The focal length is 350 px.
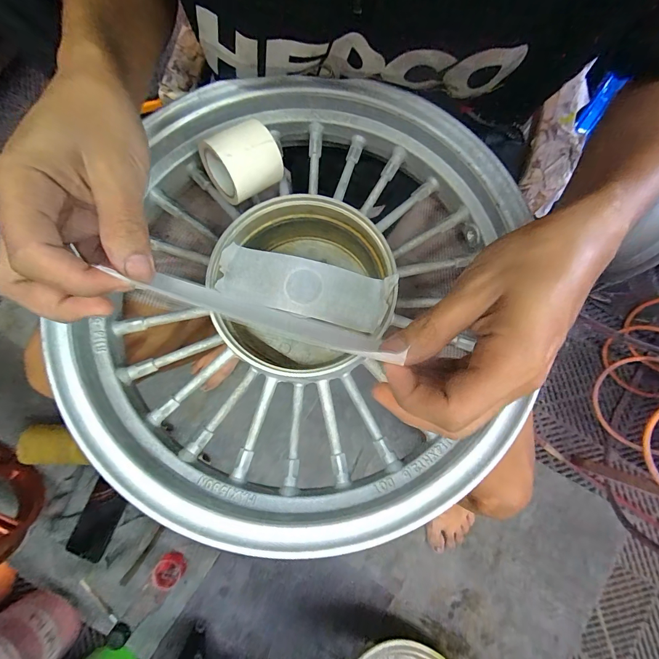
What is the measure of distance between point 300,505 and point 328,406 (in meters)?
0.073

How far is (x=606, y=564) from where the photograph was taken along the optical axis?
2.434ft

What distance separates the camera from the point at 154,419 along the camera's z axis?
279mm

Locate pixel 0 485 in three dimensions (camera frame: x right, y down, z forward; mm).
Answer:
(-678, 319, 732)

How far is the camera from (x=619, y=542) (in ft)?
2.458

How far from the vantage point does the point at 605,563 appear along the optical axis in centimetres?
74.1

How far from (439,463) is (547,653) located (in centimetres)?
80.2

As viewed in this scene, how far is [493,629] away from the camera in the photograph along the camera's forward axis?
720mm

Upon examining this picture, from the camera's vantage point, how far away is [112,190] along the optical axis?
17.8 centimetres

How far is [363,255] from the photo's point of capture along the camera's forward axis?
33.7 cm

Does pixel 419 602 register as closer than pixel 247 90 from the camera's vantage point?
No

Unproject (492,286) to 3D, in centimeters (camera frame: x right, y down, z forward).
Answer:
(8.0, -2.1, 17.0)

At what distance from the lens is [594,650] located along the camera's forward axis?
717 millimetres

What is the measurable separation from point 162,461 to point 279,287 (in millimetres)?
159

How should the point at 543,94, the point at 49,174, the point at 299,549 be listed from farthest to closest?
the point at 543,94, the point at 299,549, the point at 49,174

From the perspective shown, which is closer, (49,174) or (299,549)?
(49,174)

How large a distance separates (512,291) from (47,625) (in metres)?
0.959

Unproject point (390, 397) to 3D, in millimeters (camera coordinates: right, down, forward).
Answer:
(36, 40, 205)

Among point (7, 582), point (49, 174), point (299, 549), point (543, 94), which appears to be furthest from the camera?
point (7, 582)

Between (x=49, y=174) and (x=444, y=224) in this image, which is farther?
(x=444, y=224)

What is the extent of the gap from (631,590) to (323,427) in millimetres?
732

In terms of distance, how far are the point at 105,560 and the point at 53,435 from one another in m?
0.274

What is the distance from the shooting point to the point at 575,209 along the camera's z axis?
173 mm
